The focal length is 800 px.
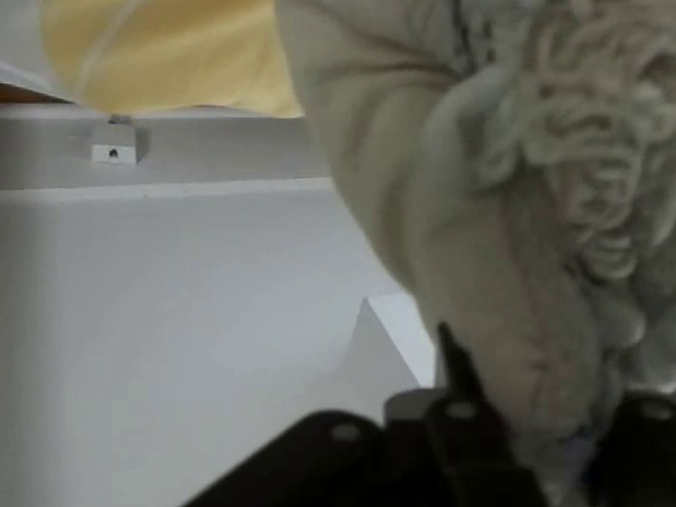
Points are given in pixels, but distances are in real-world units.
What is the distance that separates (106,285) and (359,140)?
681 millimetres

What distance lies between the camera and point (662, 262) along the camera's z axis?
142mm

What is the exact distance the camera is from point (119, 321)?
0.758m

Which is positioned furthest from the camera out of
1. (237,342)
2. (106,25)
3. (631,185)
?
(237,342)

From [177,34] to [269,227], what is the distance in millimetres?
608

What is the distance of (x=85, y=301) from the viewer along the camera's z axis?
77.1cm

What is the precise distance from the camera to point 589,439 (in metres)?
0.134

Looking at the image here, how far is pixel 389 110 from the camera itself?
148 millimetres

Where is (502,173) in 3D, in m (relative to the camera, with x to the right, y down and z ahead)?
(0.029, -0.014, 0.138)

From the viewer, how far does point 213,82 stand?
31.6 centimetres

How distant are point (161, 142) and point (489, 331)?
0.867 metres

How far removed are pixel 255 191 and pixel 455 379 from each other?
32.21 inches

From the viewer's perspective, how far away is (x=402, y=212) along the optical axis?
5.92 inches

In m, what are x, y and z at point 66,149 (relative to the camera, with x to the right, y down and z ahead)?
(-0.311, -0.119, 0.933)

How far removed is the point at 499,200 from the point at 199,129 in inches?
35.02

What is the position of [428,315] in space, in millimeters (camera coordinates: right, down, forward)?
(17, 12, 150)

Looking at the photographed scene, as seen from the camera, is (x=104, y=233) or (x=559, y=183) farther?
(x=104, y=233)

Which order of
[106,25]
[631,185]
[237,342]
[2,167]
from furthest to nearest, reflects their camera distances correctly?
[2,167]
[237,342]
[106,25]
[631,185]

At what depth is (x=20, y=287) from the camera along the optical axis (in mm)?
768

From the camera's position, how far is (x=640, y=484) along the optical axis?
113 mm

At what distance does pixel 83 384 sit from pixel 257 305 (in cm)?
18.8

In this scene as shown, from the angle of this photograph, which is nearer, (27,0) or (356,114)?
(356,114)
